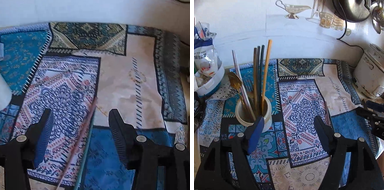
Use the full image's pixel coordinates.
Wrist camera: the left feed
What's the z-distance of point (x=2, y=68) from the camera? The camera is 34.9 centimeters from point (x=2, y=68).
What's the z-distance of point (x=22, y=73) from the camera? The camera is 34.3 centimeters from point (x=22, y=73).
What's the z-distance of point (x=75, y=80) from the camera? The camera is 33.9 centimeters from point (x=75, y=80).
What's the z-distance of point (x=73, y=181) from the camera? The camera is 22.4 centimeters from point (x=73, y=181).
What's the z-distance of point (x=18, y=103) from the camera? The camera is 29.7 centimeters from point (x=18, y=103).
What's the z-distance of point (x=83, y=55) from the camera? The camera is 37.7 centimeters from point (x=83, y=55).
